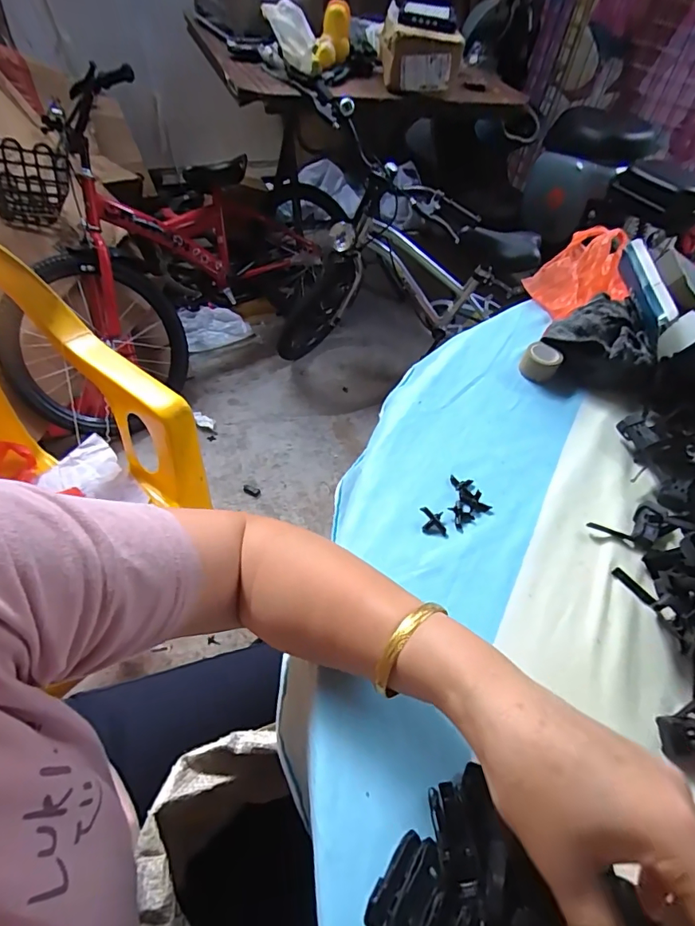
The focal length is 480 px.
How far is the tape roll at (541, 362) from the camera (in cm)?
50.6
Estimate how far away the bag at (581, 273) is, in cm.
59.8
